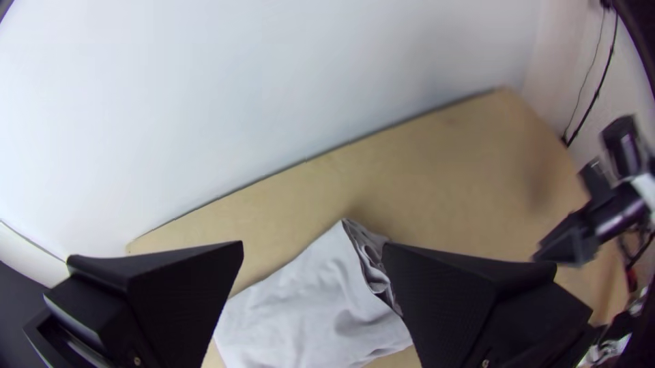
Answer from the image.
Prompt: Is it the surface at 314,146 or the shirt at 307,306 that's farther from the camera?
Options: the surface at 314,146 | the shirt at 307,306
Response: the surface at 314,146

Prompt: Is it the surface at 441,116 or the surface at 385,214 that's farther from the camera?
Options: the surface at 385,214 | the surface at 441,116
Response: the surface at 441,116

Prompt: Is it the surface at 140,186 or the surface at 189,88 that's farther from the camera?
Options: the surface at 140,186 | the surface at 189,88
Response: the surface at 140,186

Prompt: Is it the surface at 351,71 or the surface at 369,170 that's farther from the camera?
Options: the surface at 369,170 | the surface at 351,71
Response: the surface at 369,170

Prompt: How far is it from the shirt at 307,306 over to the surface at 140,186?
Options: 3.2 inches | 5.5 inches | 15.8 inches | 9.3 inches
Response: 15.8 inches

